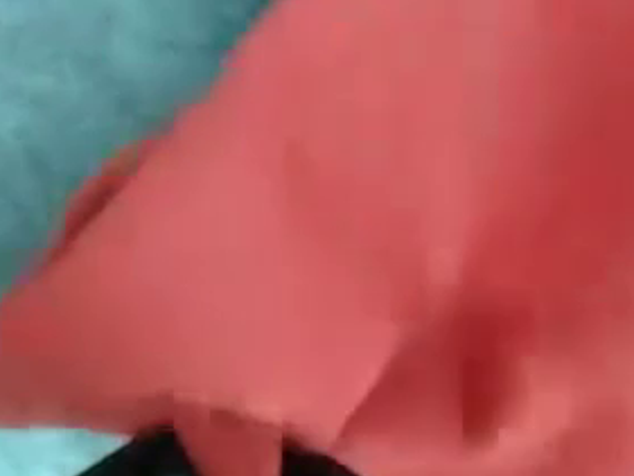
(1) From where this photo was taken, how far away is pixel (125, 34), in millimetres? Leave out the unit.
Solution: 119
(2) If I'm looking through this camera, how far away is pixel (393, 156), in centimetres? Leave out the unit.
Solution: 11.9
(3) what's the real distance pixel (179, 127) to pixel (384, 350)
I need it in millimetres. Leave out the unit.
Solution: 39
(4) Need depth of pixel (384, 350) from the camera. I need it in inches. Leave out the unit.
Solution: 5.2
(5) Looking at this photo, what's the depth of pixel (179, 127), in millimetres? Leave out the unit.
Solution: 119
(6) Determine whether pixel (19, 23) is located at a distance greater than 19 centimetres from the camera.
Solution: No
